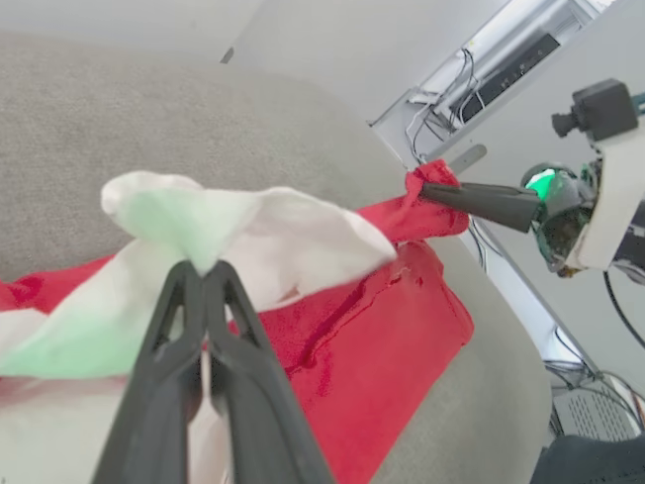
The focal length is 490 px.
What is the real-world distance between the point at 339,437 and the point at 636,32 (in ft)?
4.43

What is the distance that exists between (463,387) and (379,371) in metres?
0.14

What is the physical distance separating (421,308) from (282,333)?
0.17 metres

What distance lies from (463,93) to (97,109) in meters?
1.82

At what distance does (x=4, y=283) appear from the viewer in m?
0.20

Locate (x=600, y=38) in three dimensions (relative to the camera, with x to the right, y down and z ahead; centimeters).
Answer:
(67.3, -50.3, 132.2)

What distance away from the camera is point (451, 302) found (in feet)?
1.62

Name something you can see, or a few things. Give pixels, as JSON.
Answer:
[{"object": "white fabric", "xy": [256, 240]}]

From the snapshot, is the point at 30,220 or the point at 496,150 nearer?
the point at 30,220

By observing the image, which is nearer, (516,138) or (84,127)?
(84,127)

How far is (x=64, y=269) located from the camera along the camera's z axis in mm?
223

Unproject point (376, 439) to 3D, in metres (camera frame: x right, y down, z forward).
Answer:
(0.031, 0.122, 0.329)

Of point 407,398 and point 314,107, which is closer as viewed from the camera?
point 407,398

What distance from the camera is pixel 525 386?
0.57 m

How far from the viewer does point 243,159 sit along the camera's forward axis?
15.78 inches

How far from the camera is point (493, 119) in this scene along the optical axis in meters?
1.53

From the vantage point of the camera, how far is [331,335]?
340 mm

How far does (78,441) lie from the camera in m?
0.18
